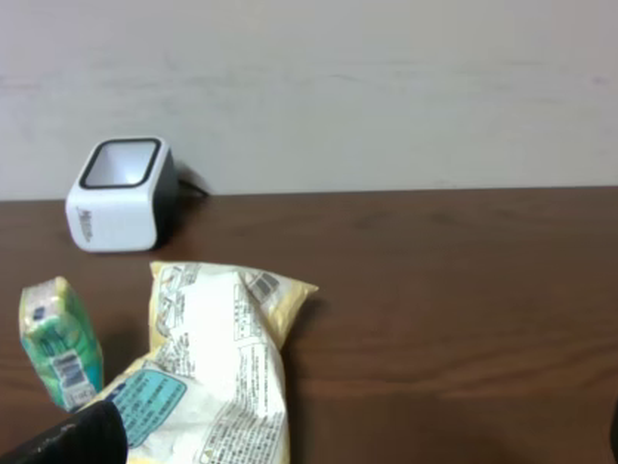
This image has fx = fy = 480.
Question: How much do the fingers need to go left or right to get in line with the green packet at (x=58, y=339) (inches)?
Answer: left: 7.1 inches

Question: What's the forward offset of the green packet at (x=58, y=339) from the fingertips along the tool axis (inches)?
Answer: ~6.6 inches

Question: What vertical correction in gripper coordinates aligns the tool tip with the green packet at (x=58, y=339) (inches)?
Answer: down: 3.5 inches

